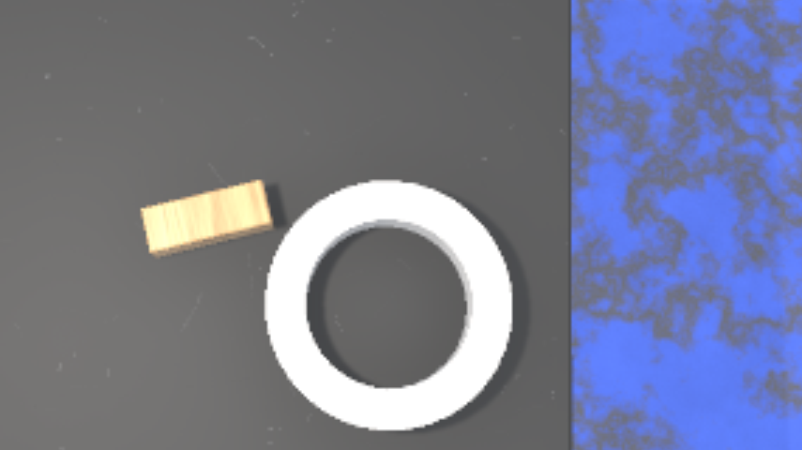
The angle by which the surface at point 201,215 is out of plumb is 90 degrees.
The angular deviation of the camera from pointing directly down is 9 degrees.
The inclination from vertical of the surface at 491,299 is 90 degrees.
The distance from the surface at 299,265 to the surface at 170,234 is 6 centimetres.
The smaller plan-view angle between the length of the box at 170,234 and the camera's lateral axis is 15 degrees.
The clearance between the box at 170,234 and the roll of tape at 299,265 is 1 centimetre.
